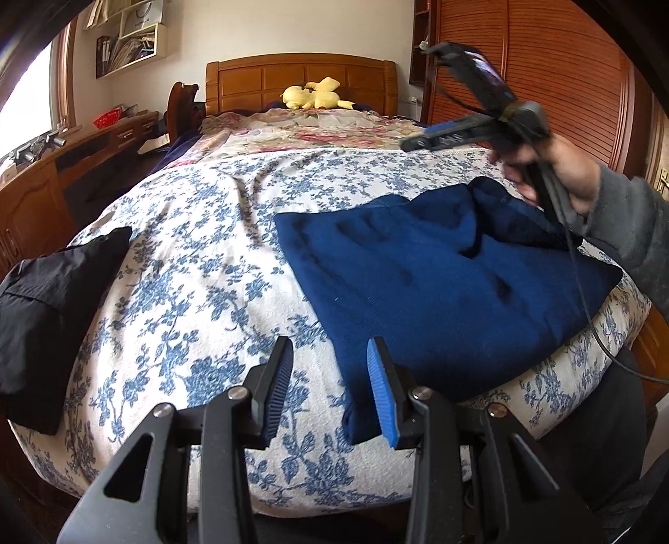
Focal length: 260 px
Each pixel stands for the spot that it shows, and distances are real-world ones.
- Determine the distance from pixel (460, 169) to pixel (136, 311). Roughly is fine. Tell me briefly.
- Roughly 35 in in a straight line.
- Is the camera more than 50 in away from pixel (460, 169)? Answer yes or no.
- No
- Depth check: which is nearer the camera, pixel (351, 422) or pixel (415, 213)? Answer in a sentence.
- The closer one is pixel (351, 422).
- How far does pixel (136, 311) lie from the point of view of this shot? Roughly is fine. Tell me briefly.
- 9 in or so.
